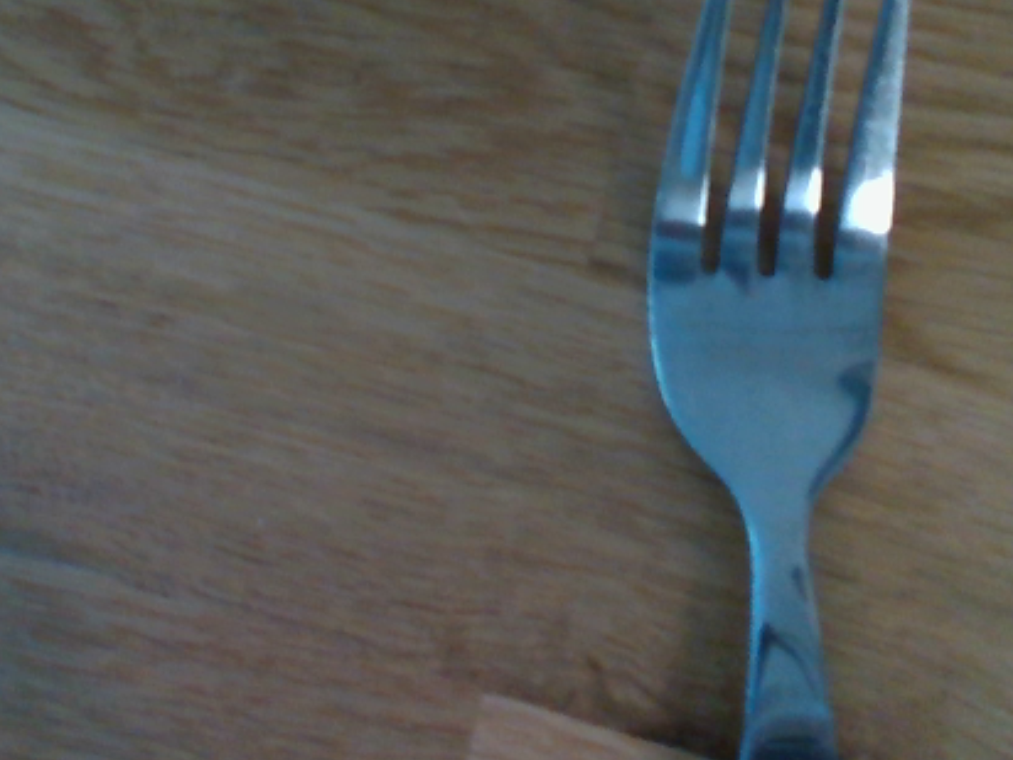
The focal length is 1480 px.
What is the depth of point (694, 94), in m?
0.195
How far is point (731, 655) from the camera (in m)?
0.184
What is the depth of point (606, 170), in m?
0.195
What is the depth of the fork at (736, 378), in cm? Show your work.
Physical size ≈ 2.6 cm
Edges: (656, 372), (874, 390)
Apparent size = sqrt((874 - 656)^2 + (390 - 372)^2) = 219 px
Depth = focal length * physical size / apparent size = 1480 * 2.6 / 219 = 17.6 cm
